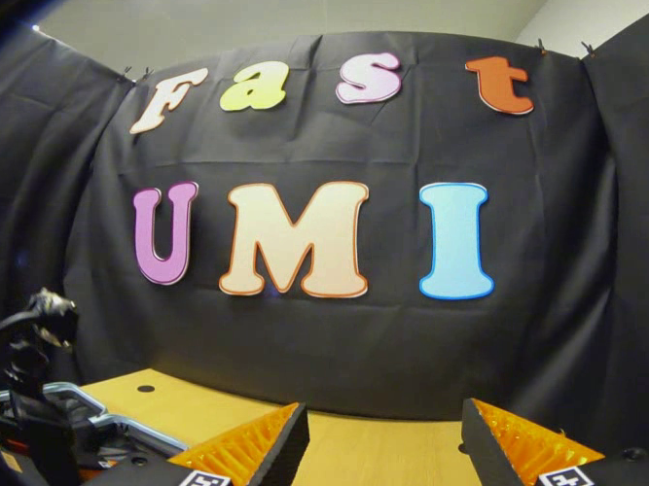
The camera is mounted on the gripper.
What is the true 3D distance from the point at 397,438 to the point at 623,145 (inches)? 43.7 in
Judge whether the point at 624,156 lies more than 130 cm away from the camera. no
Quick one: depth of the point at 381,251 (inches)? 29.7 in
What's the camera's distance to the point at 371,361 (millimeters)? 705 mm
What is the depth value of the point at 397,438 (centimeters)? 56.2 cm
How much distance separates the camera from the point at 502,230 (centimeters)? 68.6 cm
